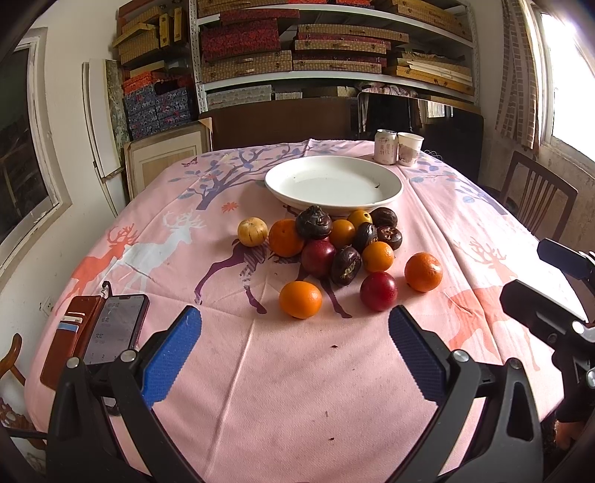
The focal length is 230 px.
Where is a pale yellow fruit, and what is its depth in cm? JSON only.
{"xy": [253, 230], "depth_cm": 29.0}
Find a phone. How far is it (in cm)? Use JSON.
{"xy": [116, 331], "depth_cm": 18.3}
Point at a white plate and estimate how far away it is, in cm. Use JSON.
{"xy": [341, 185], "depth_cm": 43.7}
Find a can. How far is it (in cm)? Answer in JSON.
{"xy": [385, 139], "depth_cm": 51.5}
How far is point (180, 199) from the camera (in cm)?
44.6
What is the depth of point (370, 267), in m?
0.247
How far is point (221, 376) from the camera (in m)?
0.164
